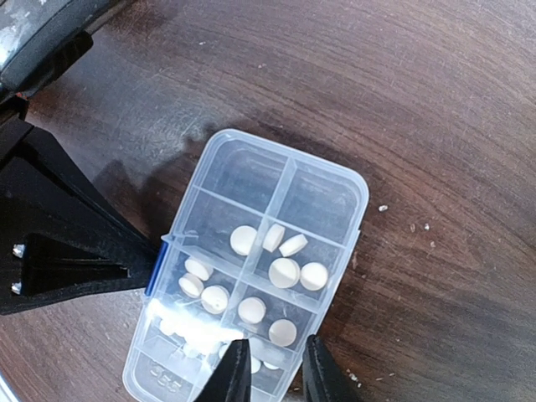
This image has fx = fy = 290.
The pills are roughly 11 mm across.
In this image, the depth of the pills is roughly 104 mm.
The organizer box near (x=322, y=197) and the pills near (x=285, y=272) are 32 mm apart.
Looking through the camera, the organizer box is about 108 mm away.
